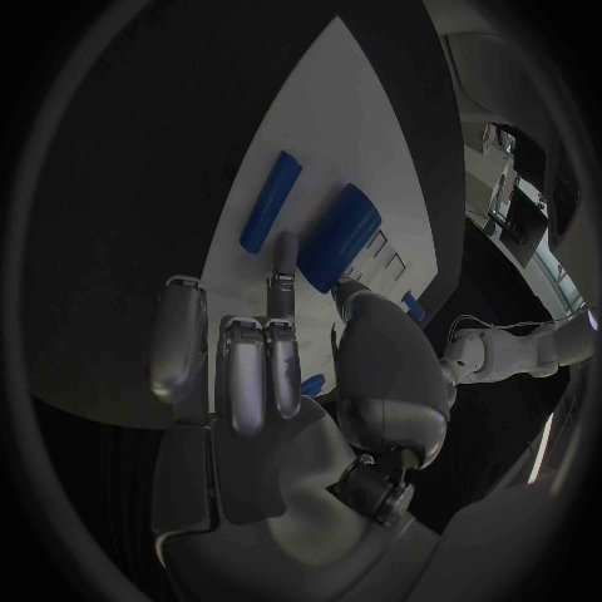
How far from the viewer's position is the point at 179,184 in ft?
0.238

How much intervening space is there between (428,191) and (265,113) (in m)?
0.192

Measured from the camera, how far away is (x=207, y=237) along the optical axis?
97 millimetres

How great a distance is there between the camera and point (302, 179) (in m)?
0.099

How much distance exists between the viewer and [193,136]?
0.202 feet

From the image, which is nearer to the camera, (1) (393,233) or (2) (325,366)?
(1) (393,233)

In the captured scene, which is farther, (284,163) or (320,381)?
(320,381)

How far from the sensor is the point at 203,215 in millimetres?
88

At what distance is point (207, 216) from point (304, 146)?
0.068m

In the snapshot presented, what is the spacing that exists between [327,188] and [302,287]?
7.4 centimetres

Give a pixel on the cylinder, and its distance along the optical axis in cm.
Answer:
(336,237), 10.5 cm

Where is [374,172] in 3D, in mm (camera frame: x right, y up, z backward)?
(62, 83, -113)

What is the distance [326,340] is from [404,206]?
0.169 metres

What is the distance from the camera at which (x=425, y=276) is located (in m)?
0.271

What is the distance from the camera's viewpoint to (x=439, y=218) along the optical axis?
0.620 ft

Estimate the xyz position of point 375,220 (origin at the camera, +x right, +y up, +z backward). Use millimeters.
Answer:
(53, 44, -102)

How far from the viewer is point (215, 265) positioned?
0.359 ft

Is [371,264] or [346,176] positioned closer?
[346,176]
